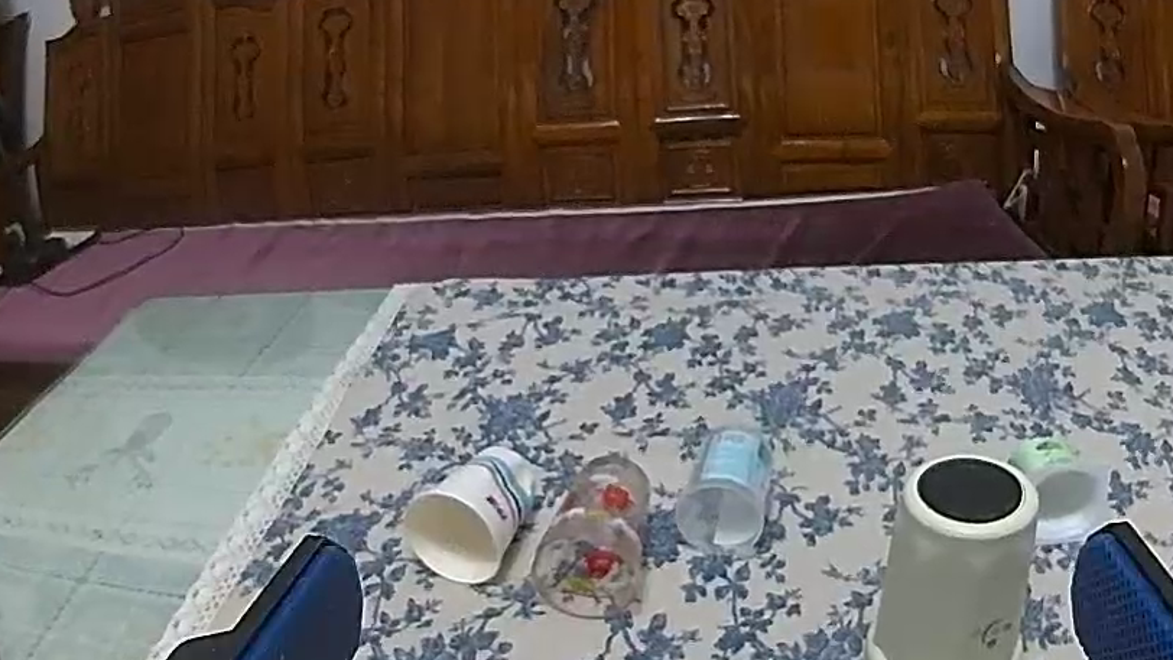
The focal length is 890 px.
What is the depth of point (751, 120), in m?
1.64
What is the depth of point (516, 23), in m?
1.61
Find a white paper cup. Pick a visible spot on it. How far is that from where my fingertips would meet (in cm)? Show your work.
Where the fingertips would meet: at (718, 520), depth ≈ 13.1 cm
White paper cup: at (460, 529), depth ≈ 55.2 cm
Forward = object depth − fingertip depth = 55.2 − 13.1 = 42.1 cm
Right of the fingertips ≈ -17.1 cm
Down from the fingertips ≈ 12.3 cm
Distance = √(forward² + right² + down²) = √(42.1² + (-17.1)² + 12.3²) = 47.1 cm
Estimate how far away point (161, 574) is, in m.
0.55
